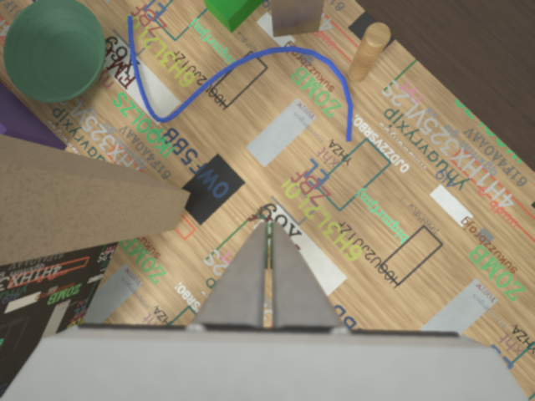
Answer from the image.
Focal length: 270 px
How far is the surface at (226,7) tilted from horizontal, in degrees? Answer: 0
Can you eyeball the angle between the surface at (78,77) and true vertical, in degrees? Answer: 90
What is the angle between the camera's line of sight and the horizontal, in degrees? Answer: 86
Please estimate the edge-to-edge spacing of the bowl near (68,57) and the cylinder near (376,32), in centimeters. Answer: 28.7
